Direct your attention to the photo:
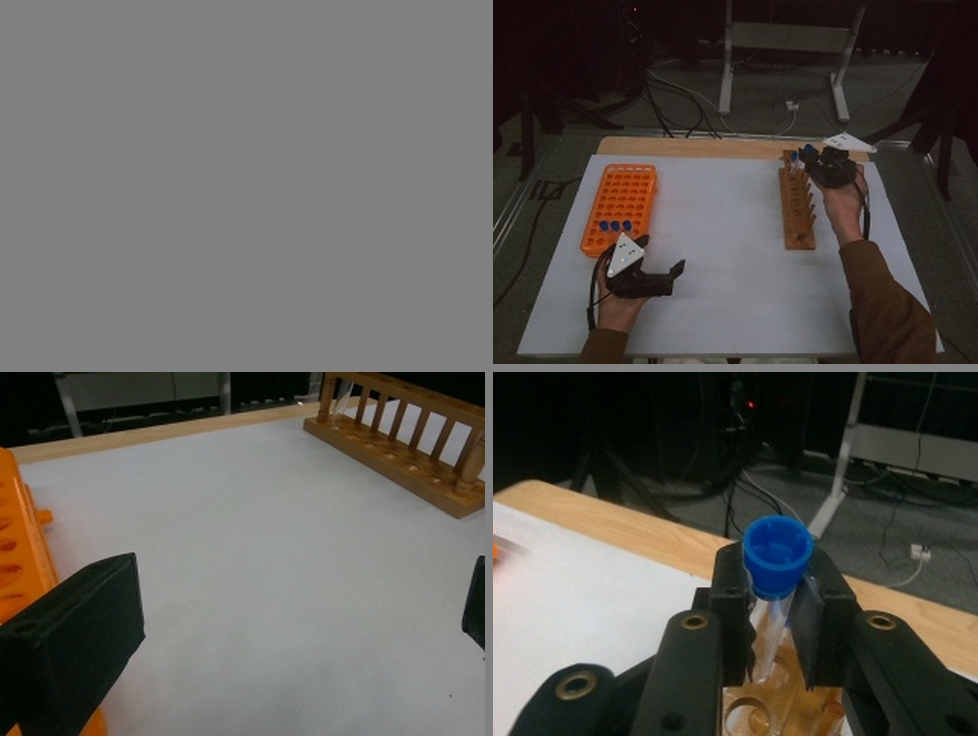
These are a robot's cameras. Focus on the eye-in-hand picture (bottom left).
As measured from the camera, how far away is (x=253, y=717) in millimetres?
159

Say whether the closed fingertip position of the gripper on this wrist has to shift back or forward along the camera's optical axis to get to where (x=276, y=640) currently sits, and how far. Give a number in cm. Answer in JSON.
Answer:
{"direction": "forward", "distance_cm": 7.9}

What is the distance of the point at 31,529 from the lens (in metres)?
0.189

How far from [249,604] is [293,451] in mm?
242

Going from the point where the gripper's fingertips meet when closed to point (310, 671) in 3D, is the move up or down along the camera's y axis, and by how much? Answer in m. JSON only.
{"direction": "down", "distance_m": 0.056}

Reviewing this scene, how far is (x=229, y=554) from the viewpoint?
0.248m

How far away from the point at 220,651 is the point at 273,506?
15.5 centimetres

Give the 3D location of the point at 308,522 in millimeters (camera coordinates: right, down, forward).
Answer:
(57, -27, 280)

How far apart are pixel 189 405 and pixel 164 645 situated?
221.6 cm

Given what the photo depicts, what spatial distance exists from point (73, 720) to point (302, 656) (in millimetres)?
139

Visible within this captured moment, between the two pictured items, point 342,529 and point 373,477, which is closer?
point 342,529

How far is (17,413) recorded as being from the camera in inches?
53.59

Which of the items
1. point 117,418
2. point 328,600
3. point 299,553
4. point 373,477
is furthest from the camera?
point 117,418

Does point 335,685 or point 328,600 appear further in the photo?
point 328,600

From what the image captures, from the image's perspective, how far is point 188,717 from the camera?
6.25 inches

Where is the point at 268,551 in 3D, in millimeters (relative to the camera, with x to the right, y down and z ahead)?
(21, -2, 251)

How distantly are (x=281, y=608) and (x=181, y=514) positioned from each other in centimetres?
12.8

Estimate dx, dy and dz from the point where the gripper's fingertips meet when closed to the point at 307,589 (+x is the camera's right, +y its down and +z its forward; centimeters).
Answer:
(2.5, 1.7, 11.0)

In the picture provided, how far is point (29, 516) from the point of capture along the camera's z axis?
0.200m

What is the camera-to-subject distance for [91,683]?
0.225ft

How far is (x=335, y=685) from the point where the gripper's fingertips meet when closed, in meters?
0.090

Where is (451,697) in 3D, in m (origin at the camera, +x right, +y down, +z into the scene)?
(0.111, 0.076, 0.164)

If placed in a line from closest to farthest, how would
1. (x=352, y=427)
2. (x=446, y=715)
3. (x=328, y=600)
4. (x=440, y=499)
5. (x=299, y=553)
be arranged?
1. (x=446, y=715)
2. (x=328, y=600)
3. (x=299, y=553)
4. (x=440, y=499)
5. (x=352, y=427)

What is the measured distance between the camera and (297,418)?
0.476 meters

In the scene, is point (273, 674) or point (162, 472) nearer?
point (273, 674)

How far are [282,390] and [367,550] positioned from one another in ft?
8.260

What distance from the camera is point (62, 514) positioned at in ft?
0.923
